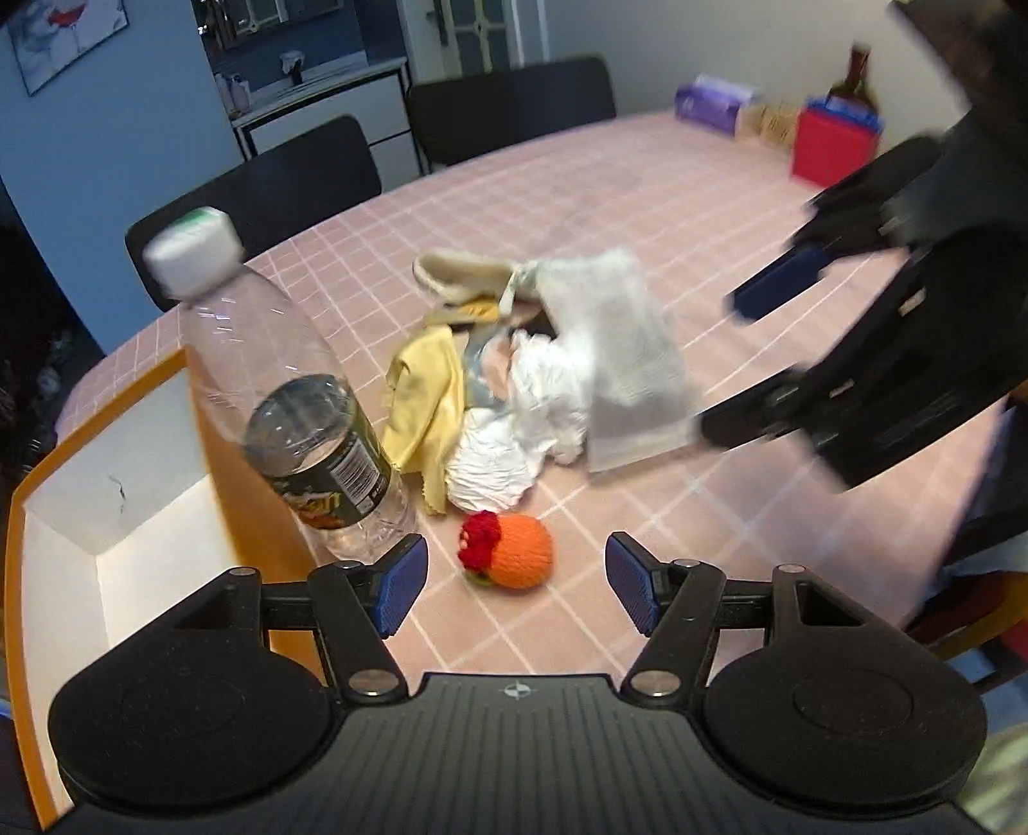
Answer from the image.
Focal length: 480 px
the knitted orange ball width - 50 millimetres
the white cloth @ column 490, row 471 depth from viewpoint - 286 millimetres
